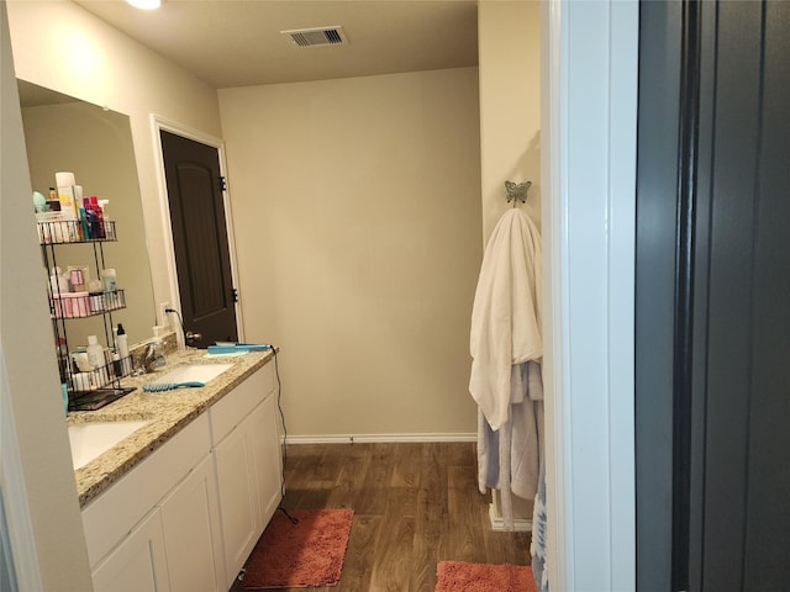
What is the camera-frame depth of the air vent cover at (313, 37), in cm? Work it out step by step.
Edge pixels: (289, 39), (344, 34)
Real size across the line of sight ~ 29.4 cm
Size in pixels = sqrt((344 - 289)**2 + (39 - 34)**2) = 55 px
Focal length ~ 480 px
Depth = focal length * real size / size in pixels = 480 * 29.4 / 55 = 256.6 cm
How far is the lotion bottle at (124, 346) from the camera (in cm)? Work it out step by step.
Edge pixels: (118, 322), (127, 375)
Real size across the line of sight ~ 23.9 cm
Size in pixels = sqrt((127 - 118)**2 + (375 - 322)**2) = 54 px
Depth = focal length * real size / size in pixels = 480 * 23.9 / 54 = 212.4 cm
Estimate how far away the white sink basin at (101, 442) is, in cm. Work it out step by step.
Edge pixels: (68, 432), (147, 424)
Real size across the line of sight ~ 27.8 cm
Size in pixels = sqrt((147 - 68)**2 + (432 - 424)**2) = 79 px
Depth = focal length * real size / size in pixels = 480 * 27.8 / 79 = 168.9 cm
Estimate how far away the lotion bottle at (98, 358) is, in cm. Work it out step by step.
Edge pixels: (93, 335), (100, 387)
Real size across the line of sight ~ 21.7 cm
Size in pixels = sqrt((100 - 93)**2 + (387 - 335)**2) = 52 px
Depth = focal length * real size / size in pixels = 480 * 21.7 / 52 = 200.3 cm
